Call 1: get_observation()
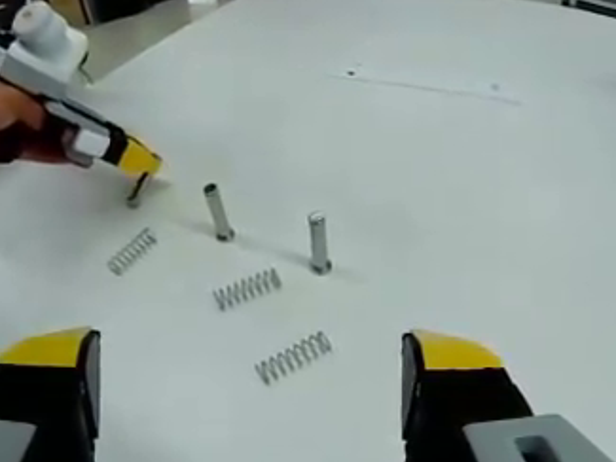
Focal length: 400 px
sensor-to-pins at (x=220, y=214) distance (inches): 13.1
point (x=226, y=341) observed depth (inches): 11.1
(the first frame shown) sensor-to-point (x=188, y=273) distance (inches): 13.0
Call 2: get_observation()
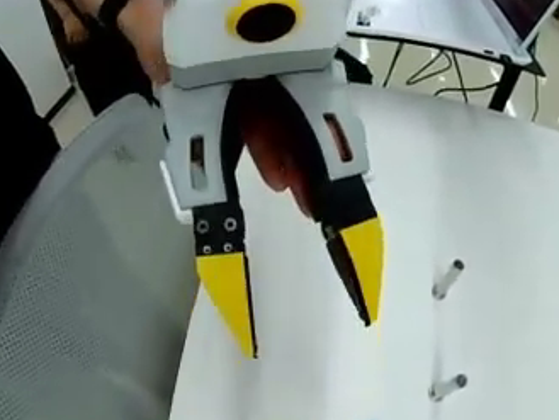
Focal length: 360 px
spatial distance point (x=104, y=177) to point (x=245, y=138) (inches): 7.2
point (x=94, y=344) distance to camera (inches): 11.6
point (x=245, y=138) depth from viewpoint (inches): 7.4
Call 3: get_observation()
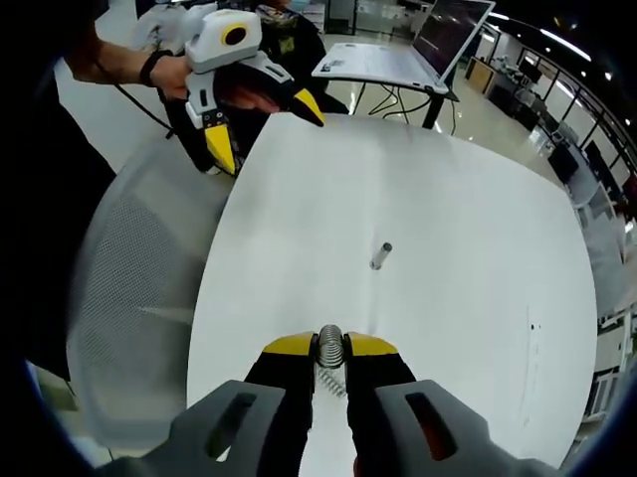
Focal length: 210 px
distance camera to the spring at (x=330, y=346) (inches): 4.1
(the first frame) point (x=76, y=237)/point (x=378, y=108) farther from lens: point (x=378, y=108)
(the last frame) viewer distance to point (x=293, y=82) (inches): 7.1
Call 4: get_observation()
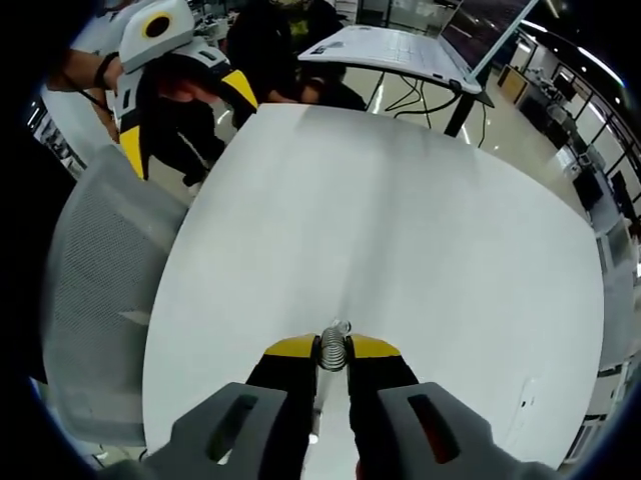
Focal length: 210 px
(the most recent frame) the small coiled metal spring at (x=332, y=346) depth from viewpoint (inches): 4.1
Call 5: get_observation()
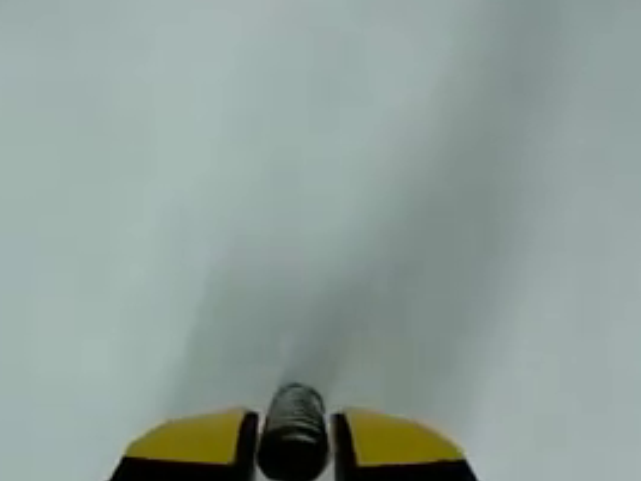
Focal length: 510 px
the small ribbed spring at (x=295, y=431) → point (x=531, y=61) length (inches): 6.2
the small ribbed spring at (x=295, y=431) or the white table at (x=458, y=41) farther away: white table
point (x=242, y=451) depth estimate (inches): 3.6
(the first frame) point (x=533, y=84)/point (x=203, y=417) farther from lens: point (x=533, y=84)
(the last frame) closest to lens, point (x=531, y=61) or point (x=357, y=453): point (x=357, y=453)
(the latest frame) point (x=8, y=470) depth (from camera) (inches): 5.7
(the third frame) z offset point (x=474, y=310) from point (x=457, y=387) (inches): 1.9
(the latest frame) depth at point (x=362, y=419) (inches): 4.2
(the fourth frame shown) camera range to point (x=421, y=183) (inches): 11.3
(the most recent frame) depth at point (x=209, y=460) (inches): 3.4
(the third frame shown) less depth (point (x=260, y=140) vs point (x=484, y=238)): point (x=484, y=238)
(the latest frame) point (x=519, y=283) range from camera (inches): 6.5
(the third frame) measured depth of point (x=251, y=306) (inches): 9.9
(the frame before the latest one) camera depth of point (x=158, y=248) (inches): 9.3
